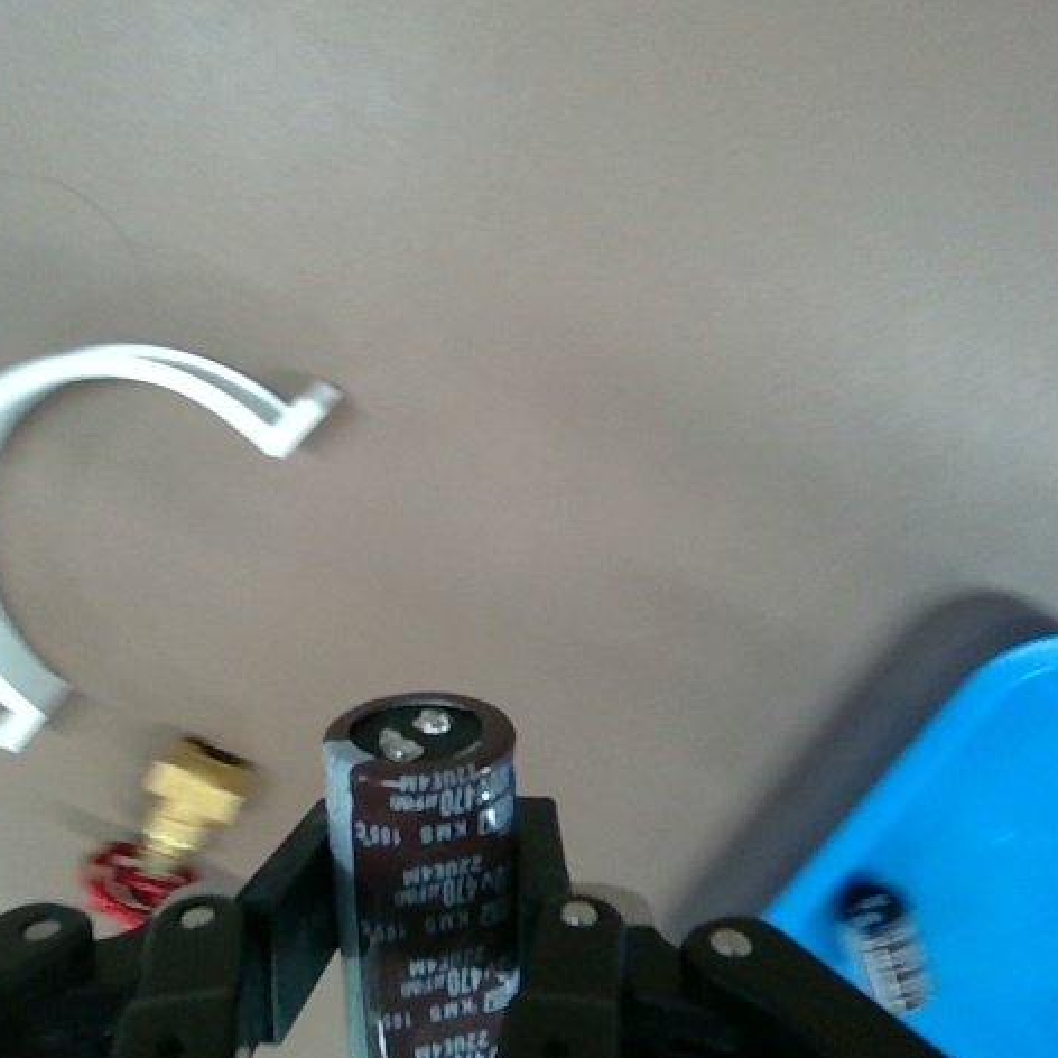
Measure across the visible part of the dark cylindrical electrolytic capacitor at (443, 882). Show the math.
Actual size ≈ 2.7 cm
Endpoints: (337, 886), (514, 881)
Size in pixels = √((514 − 337)² + (886 − 881)²) = 177 px
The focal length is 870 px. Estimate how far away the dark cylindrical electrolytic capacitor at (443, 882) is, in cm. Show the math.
Depth = focal length × actual size ÷ size in pixels = 870 × 2.7 ÷ 177 = 13.3 cm
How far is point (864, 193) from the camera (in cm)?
28.6
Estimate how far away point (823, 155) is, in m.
0.282
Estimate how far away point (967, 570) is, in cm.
32.7
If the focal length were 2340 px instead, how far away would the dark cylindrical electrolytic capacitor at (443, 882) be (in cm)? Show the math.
Depth = focal length × actual size ÷ size in pixels = 2340 × 2.7 ÷ 177 = 35.7 cm
